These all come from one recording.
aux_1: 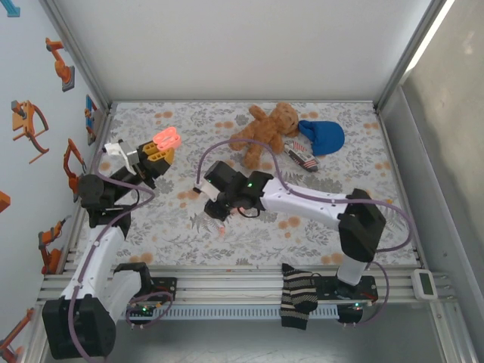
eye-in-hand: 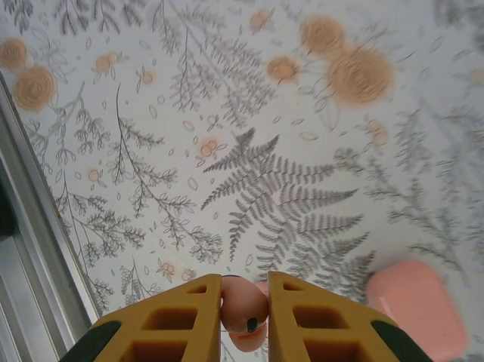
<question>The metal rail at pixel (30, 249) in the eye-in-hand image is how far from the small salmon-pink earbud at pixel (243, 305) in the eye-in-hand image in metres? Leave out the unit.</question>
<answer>0.234</answer>
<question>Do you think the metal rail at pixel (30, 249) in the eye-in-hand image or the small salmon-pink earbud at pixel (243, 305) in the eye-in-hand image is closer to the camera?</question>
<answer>small salmon-pink earbud</answer>
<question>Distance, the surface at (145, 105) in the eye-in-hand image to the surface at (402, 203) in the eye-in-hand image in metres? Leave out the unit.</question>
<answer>0.206</answer>
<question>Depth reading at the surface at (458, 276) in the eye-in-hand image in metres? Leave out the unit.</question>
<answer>0.194</answer>
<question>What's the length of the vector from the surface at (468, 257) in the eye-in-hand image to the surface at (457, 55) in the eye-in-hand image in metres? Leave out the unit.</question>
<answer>0.140</answer>
